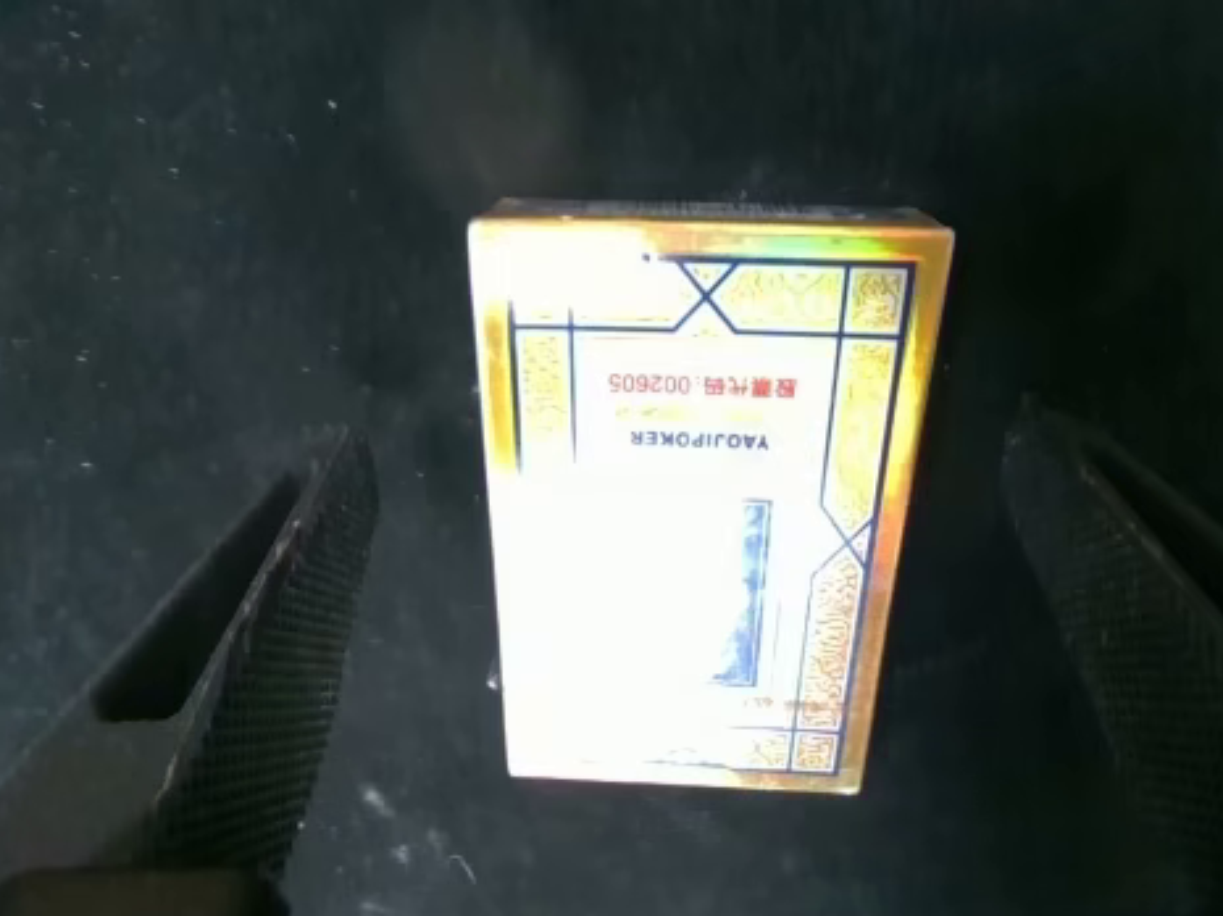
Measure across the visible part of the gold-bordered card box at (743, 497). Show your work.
Actual size ≈ 5.9 cm
Edge pixels: (487, 486), (905, 504)
Apparent size = √((905 - 487)² + (504 - 486)²) = 418 px
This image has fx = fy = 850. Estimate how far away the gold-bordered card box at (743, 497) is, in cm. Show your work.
Distance from the camera = focal length · actual size / apparent size = 850 · 5.9 / 418 = 12.0 cm
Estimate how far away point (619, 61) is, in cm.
11.3
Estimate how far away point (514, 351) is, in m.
0.113
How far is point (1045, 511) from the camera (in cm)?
10.9
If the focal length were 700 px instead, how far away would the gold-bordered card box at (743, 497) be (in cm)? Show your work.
Distance from the camera = focal length · actual size / apparent size = 700 · 5.9 / 418 = 9.9 cm
